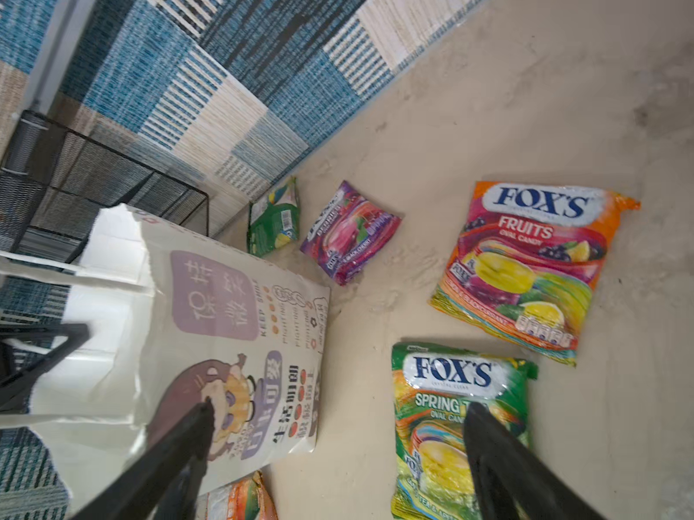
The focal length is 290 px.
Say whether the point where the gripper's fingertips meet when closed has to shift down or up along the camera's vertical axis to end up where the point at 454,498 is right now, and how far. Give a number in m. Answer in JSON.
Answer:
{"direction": "down", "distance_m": 0.137}

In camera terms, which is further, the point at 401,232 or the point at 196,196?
the point at 196,196

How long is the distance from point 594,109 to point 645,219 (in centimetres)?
12.1

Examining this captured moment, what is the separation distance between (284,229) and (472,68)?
1.217ft

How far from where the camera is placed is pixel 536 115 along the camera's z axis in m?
0.339

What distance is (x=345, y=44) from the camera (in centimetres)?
49.1

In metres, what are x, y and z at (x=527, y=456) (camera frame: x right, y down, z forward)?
(0.043, 0.045, 0.073)

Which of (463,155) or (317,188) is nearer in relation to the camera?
(463,155)

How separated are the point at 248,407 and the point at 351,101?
527 millimetres

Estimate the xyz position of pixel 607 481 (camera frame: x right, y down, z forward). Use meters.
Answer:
(0.191, 0.152, 0.223)

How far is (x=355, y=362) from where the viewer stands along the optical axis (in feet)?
1.261

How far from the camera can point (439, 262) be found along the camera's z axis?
0.356 metres

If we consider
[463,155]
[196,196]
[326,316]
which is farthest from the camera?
[196,196]

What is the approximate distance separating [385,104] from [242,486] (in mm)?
598

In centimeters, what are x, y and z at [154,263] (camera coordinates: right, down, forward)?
(-14.2, 0.2, 21.1)

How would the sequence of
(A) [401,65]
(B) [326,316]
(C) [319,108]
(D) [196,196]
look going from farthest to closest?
(D) [196,196], (C) [319,108], (A) [401,65], (B) [326,316]

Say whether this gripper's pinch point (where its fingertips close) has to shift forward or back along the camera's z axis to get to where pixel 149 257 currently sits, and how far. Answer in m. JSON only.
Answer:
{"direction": "forward", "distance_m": 0.116}

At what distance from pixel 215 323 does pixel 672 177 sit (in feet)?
1.301

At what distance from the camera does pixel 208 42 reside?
0.454m

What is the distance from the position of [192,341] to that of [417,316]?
24.1cm

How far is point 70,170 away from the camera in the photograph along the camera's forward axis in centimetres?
57.5

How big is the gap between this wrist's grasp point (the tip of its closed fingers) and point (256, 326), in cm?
20.2

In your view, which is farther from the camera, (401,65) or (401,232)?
(401,65)

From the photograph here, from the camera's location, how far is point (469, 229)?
31.8 centimetres

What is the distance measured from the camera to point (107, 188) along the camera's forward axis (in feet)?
2.050

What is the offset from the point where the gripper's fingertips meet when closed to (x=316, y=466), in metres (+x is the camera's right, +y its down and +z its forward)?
(-0.035, 0.196, 0.278)

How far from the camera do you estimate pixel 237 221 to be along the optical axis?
2.381ft
